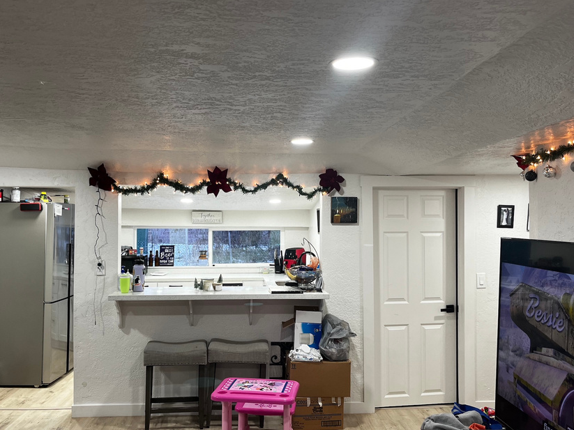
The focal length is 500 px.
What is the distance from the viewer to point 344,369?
388 centimetres

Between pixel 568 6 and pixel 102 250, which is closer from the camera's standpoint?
pixel 568 6

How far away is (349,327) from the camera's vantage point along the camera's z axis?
13.6 ft

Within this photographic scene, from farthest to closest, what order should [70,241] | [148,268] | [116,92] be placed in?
1. [148,268]
2. [70,241]
3. [116,92]

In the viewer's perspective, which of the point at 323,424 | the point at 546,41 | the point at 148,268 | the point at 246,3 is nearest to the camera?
the point at 246,3

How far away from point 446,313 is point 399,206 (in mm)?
1049

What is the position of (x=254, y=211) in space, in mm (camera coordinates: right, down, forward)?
(-455, -47, 6897)

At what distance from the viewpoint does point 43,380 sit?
488 cm

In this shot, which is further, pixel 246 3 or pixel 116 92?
pixel 116 92

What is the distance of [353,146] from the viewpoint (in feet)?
11.8

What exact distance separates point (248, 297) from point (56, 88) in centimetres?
242

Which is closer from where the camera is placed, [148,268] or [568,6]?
[568,6]

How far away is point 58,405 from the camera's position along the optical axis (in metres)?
4.37

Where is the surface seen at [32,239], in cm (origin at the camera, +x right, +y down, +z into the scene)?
(-252, 24, 488)

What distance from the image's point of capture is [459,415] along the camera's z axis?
9.73 ft

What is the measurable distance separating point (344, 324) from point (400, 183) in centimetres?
131

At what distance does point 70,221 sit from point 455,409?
4230mm

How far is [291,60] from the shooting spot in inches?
68.8

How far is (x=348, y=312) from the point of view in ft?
14.1

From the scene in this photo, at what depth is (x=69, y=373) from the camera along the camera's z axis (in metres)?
5.39

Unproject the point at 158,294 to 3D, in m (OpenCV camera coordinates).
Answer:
(-1.05, 0.65, 4.05)

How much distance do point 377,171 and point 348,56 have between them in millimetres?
2682

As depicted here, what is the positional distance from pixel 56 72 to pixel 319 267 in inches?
121
